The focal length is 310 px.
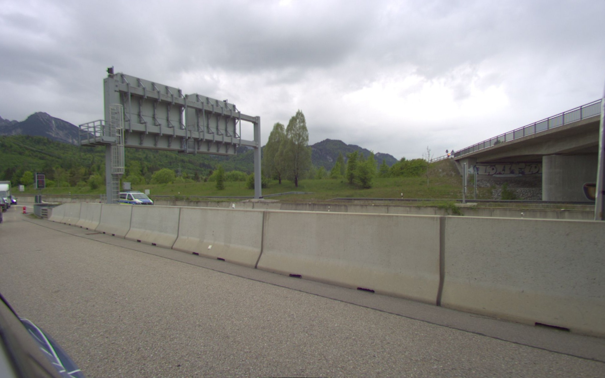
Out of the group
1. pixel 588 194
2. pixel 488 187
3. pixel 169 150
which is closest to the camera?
pixel 169 150

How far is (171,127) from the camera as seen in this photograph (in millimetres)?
25244

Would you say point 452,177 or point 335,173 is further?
point 335,173

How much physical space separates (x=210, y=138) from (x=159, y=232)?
19357mm

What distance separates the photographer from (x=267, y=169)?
221ft

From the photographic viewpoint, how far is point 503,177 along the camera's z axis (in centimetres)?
5458

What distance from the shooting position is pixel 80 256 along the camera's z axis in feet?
25.1

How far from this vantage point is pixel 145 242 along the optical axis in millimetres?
9727

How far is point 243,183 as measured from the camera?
77.2 meters

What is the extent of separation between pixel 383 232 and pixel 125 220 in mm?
10127

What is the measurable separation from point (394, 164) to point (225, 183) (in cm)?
4099

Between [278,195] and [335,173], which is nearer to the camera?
[278,195]

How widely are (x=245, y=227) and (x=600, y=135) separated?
3484cm

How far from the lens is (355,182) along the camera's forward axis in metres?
63.4

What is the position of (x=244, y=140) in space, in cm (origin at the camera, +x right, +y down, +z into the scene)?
(-530, -462, 3136)

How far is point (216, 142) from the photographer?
28.8m

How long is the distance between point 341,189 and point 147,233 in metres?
50.5

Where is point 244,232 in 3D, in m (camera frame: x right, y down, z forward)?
(-1.17, 0.94, 6.83)

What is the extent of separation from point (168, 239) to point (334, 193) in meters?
47.0

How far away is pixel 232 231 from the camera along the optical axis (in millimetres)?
7082

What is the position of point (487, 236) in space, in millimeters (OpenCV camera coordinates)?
(2359, 582, 3917)

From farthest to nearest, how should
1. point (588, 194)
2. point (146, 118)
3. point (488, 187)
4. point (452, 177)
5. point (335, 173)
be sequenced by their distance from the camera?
point (335, 173) > point (452, 177) > point (488, 187) > point (588, 194) > point (146, 118)

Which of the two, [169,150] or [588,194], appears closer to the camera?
[169,150]
